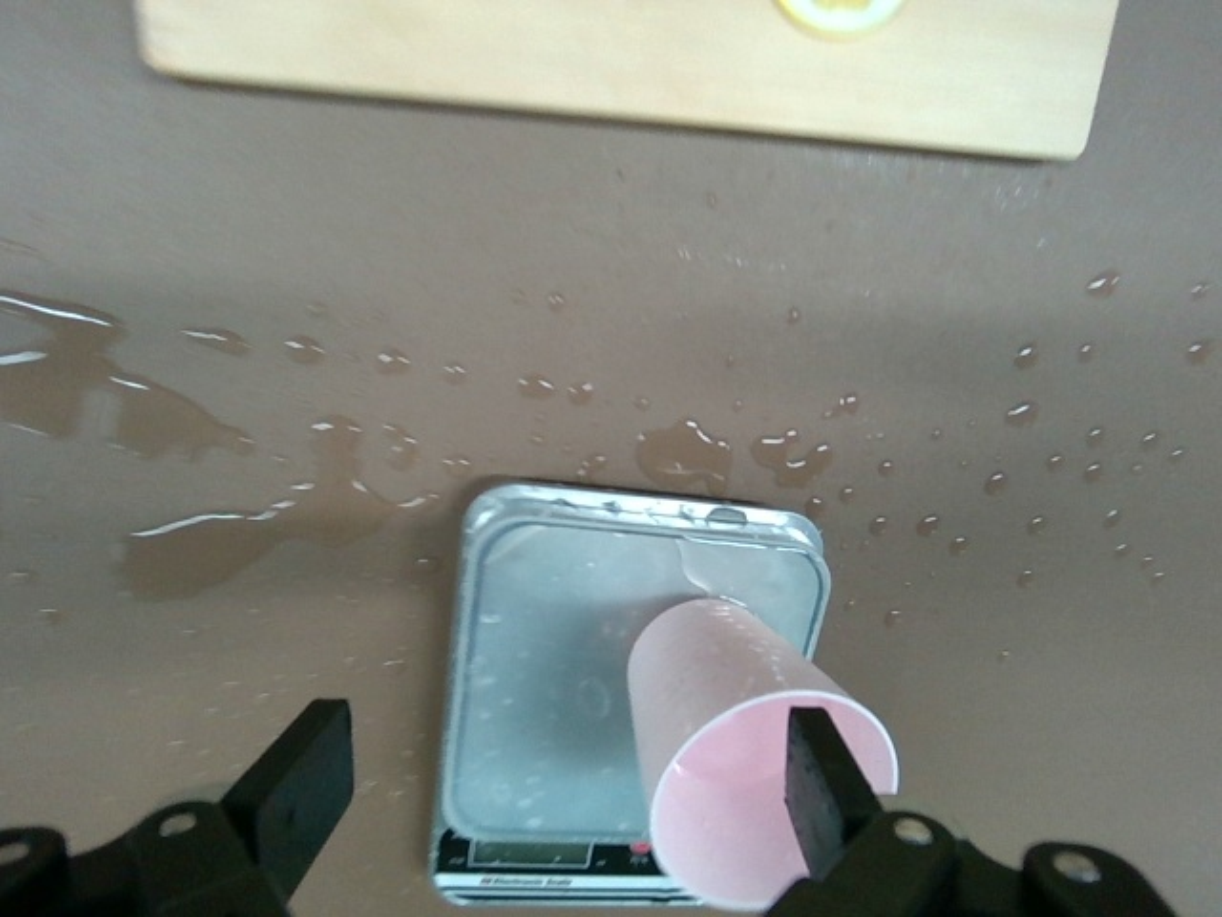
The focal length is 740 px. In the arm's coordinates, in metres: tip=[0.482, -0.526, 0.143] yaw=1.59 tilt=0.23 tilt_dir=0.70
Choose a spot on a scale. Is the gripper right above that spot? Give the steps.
Scale: pixel (556, 652)
Going straight down, the gripper lands at: (543, 556)
Offset right in the picture: about 0.003 m
Offset up in the picture: about -0.040 m
Picture right, in the arm's axes = (cos(yaw), sin(yaw)) = (cos(1.59), sin(1.59)) = (-0.019, 1.000)
Picture up, in the arm's axes = (-sin(yaw), cos(yaw)) = (-1.000, -0.019)
Move = offset right * picture right + offset up * picture up = 0.003 * (-0.019, 1.000) + (-0.040) * (-1.000, -0.019) = (0.040, 0.004) m
Goal = tip + move = (0.482, -0.526) + (0.040, 0.004) = (0.522, -0.522) m
Length of the move = sqrt(0.040^2 + 0.004^2) = 0.040 m
Lined up (within 0.02 m)? 0.040 >= 0.02, so no
